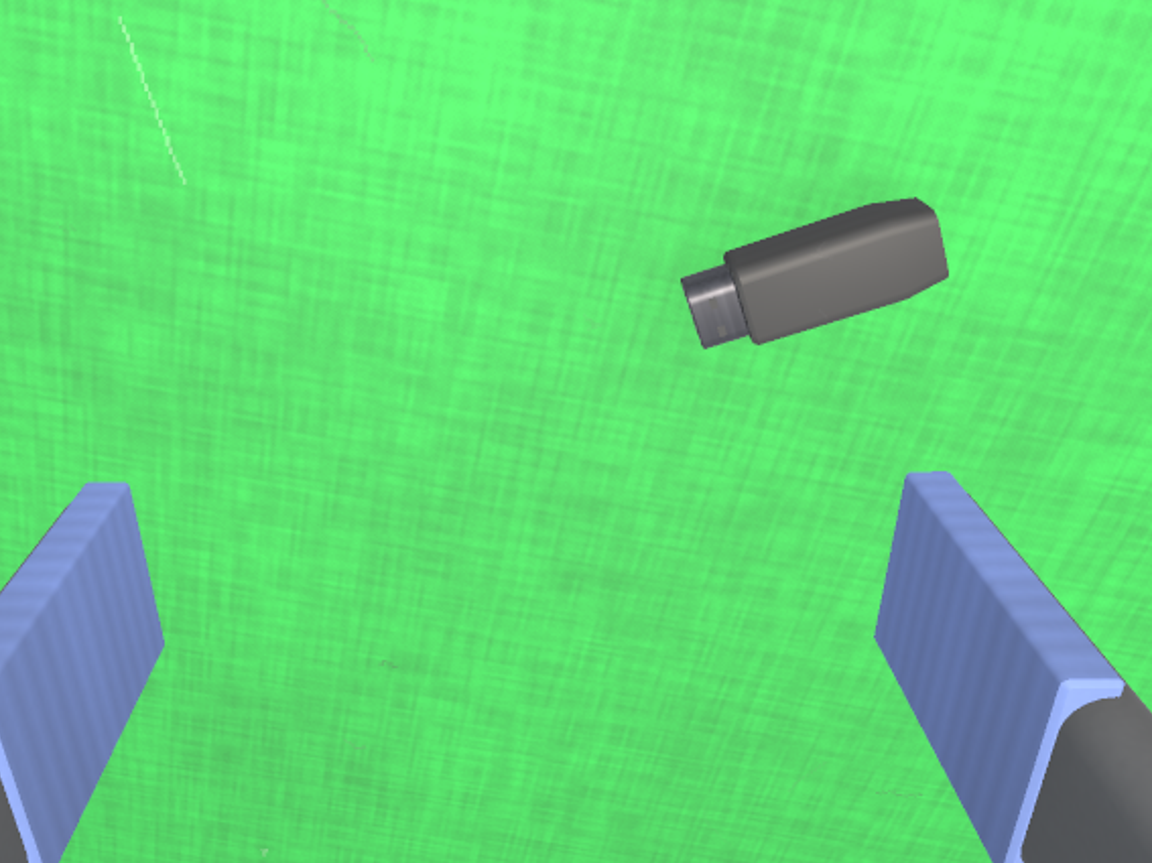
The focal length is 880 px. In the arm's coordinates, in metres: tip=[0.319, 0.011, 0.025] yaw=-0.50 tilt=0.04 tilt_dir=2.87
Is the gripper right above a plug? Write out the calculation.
Plug: at (819, 273)
Going straight down, the gripper lands at: (523, 416)
Offset right in the image ~ 0.040 m
Offset up in the image ~ 0.029 m
Image right, in the arm's axes = (cos(yaw), sin(yaw)) = (cos(-0.50), sin(-0.50)) = (0.878, -0.479)
Image up, in the arm's axes = (-sin(yaw), cos(yaw)) = (0.479, 0.878)
Move = offset right * image right + offset up * image up = 0.040 * (0.878, -0.479) + 0.029 * (0.479, 0.878) = (0.049, 0.006) m
New position = tip + move = (0.319, 0.011) + (0.049, 0.006) = (0.368, 0.017) m
Distance to move = sqrt(0.049**2 + 0.006**2) = 0.049 m
Lined up (within 0.02 m)? 0.049 >= 0.02, so no
